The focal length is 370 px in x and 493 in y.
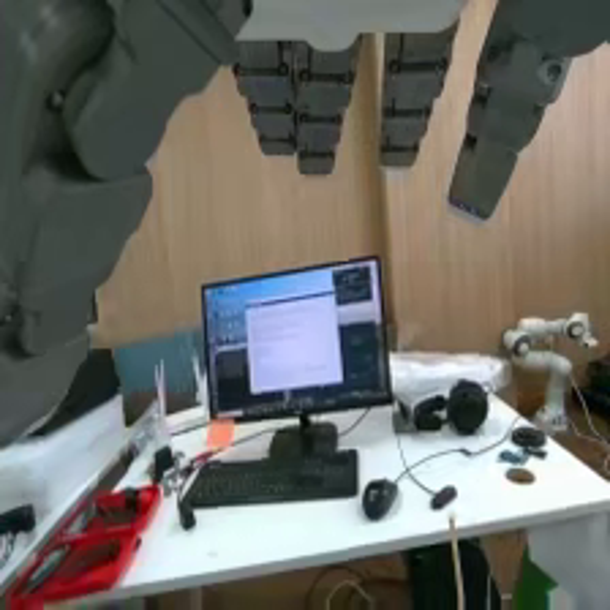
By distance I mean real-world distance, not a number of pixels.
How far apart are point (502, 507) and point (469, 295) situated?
2.084 metres

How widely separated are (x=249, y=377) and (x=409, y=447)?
48.2 centimetres

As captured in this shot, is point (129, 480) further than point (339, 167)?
No

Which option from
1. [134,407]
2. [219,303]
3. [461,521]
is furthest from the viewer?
[134,407]

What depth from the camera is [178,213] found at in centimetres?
284.3

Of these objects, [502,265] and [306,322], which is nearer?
[306,322]

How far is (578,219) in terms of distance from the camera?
2.686 m

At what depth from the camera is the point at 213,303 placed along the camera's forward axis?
1.139 meters

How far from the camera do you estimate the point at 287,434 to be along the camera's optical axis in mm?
1163

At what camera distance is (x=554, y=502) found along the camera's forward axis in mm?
744

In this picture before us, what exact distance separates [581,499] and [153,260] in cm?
279.2

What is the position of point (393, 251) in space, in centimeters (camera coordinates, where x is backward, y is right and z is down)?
(-264.1, 59.6, -27.7)

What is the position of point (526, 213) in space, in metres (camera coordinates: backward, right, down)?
(-2.672, 1.570, -0.490)

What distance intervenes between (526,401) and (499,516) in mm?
2484

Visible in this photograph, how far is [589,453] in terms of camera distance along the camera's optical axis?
239.1cm

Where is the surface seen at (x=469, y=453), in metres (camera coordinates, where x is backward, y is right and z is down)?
(-0.942, 0.407, 0.286)

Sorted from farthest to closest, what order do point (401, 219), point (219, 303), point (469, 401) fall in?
point (401, 219), point (219, 303), point (469, 401)

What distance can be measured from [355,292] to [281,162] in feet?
6.367

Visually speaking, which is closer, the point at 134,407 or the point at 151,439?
the point at 151,439

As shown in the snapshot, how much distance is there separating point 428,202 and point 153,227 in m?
2.047

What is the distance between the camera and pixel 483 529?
2.388ft

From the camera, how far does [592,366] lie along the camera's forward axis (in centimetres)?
277.2

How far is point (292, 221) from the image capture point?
2.839 metres
